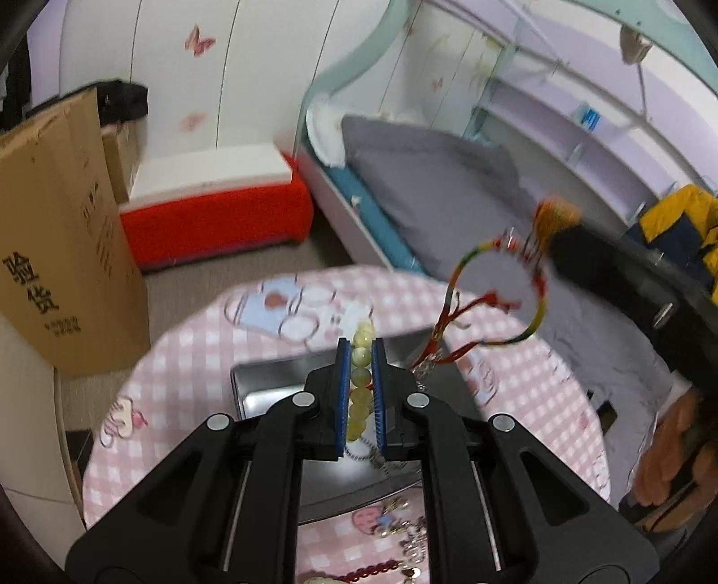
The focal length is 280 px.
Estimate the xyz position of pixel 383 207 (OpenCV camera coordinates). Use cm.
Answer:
(6.9, -21.8, 86.8)

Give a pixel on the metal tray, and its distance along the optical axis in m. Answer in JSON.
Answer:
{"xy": [269, 382], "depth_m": 0.150}

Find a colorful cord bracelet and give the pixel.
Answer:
(498,292)

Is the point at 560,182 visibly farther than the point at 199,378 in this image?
Yes

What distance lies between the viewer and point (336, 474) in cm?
16.0

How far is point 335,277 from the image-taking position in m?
0.28

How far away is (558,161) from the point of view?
116.6cm

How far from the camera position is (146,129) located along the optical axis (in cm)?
74.3

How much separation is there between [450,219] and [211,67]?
1.06 m

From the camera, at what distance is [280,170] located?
972 millimetres

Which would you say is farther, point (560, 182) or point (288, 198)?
point (560, 182)

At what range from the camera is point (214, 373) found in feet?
0.61

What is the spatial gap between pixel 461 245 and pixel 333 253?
674mm

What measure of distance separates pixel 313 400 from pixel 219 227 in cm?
101.5

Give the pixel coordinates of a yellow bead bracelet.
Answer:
(361, 355)

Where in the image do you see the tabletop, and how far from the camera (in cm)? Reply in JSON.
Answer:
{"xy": [180, 360], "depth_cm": 18.1}

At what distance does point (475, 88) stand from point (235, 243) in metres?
1.61

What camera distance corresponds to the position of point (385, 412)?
0.07 metres

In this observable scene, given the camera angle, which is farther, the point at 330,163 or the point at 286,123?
the point at 286,123

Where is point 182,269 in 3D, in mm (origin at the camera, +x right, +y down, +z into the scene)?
(-747, -27, 989)

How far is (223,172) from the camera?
0.88 meters
